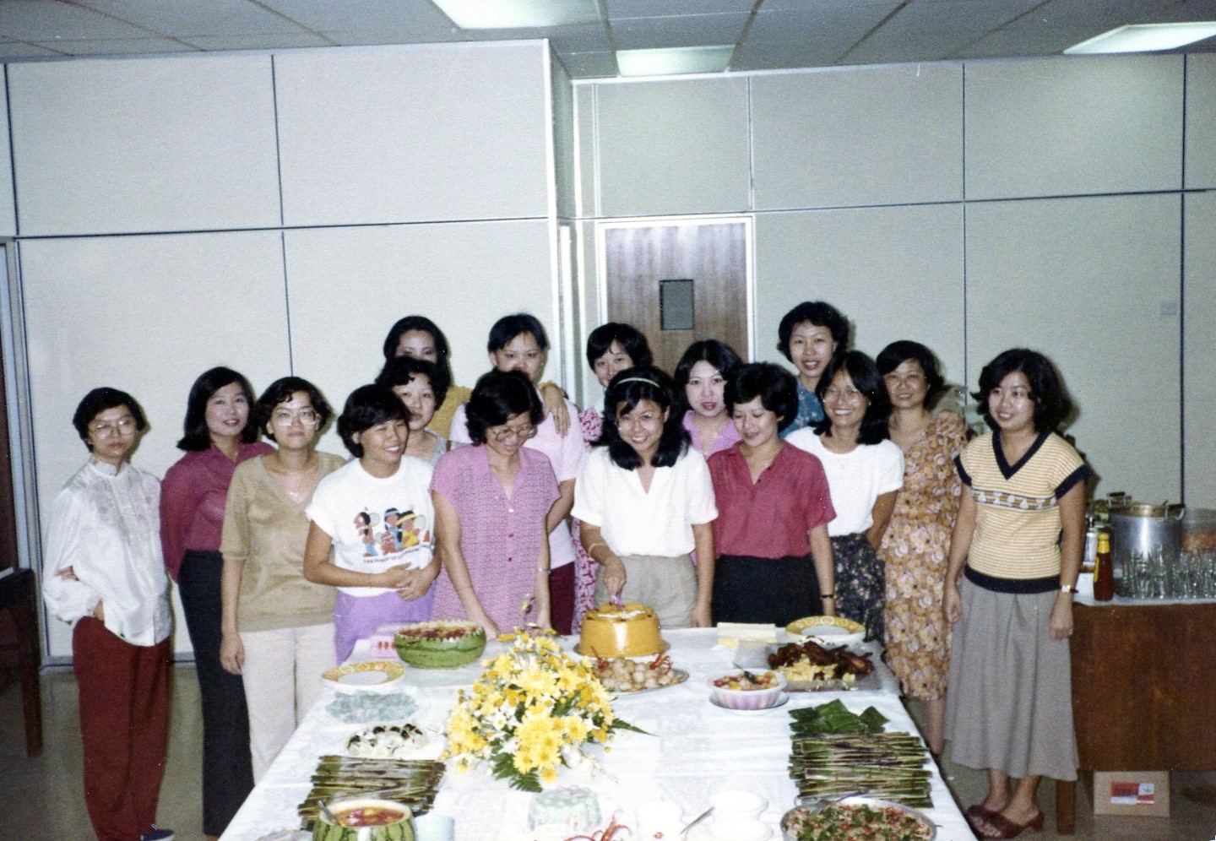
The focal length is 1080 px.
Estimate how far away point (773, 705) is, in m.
2.494
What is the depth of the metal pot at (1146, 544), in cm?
373.4
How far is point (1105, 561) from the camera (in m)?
3.555
